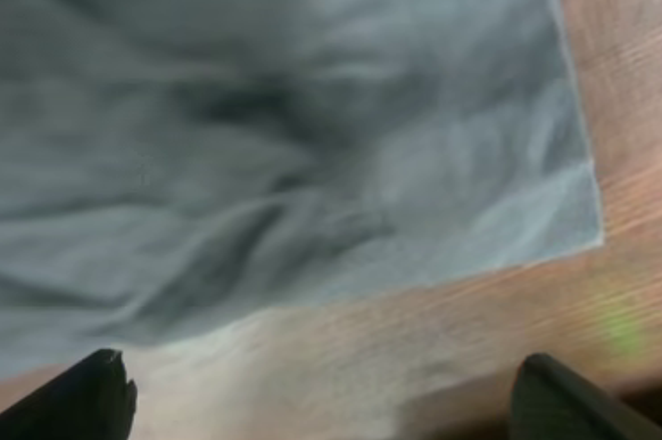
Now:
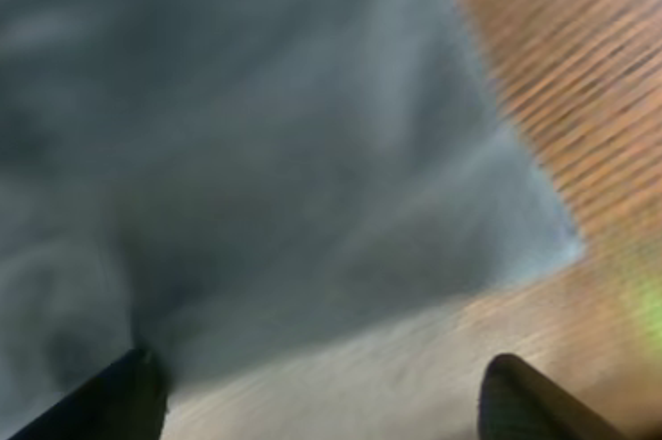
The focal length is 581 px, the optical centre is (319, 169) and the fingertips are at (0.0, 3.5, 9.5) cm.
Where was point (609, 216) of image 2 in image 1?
[616, 231]
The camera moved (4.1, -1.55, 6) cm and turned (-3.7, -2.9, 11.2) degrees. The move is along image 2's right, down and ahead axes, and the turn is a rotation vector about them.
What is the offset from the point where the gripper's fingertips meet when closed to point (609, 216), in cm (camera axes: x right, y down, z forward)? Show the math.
In image 1: (616, 231)
Lens distortion: small
With the camera's turn undone = (616, 231) rotated by (3.7, 2.9, -11.2) degrees = (656, 131)
Disparity in y = 131 - 216 = -85 px
Pixels from centre = 131 - 169 = -38 px
Depth = (focal length × move down - pixels from centre × move ahead) / disparity = (581 × (-1.55) - (-38) × 6) / (-85) = (-900.55 - (-228)) / (-85) = -672.55 / (-85) = 7.9 cm
Right of the camera = (x - centre x) × depth / focal length = (609 - 319) × 7.9 / 581 = 3.9 cm
Down from the camera = (y - centre y) × depth / focal length = (216 - 169) × 7.9 / 581 = 0.6 cm
From the fingertips = (right, down, depth) - fingertips = (3.9, 0.6, 7.9) - (0.0, 3.5, 9.5) = (3.9, -2.9, -1.6) cm
If I closed now, would that point be between the fingertips? no
